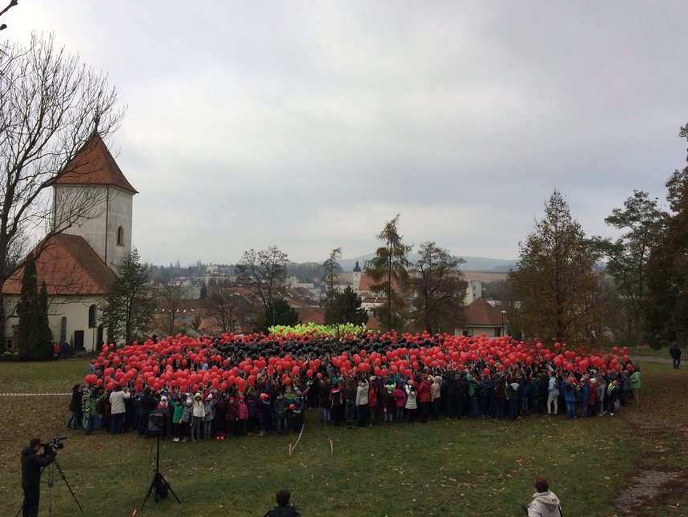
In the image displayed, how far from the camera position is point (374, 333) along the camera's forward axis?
33.6 metres

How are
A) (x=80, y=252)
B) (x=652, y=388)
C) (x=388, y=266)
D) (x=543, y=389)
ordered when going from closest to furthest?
(x=543, y=389) < (x=652, y=388) < (x=388, y=266) < (x=80, y=252)

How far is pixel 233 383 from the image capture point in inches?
633

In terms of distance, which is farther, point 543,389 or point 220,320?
point 220,320

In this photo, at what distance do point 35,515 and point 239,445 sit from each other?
20.0ft

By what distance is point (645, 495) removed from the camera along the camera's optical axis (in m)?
10.5

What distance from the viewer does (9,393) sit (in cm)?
2260

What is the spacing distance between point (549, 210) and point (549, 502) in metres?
16.8

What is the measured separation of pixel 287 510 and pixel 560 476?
748cm

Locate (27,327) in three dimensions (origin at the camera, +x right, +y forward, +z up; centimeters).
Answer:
(-2107, 3637, -459)

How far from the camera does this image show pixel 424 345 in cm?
2332

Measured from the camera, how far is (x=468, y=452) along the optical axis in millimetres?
13516

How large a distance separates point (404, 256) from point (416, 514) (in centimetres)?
2742

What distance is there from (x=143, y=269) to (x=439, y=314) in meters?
25.0

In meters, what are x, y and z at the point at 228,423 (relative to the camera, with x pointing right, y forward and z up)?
(-3.27, 15.60, -4.67)

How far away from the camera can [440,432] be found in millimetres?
15703

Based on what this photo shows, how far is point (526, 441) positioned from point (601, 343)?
8.57 meters

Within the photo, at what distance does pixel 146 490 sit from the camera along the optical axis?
11.0m

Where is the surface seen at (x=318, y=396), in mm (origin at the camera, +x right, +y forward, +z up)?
(-883, 18944, -4722)

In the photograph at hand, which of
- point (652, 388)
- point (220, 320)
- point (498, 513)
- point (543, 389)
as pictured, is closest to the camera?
point (498, 513)

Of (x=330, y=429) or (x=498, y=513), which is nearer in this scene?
(x=498, y=513)

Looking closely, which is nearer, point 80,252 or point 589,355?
point 589,355

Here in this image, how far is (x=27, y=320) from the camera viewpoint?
1433 inches
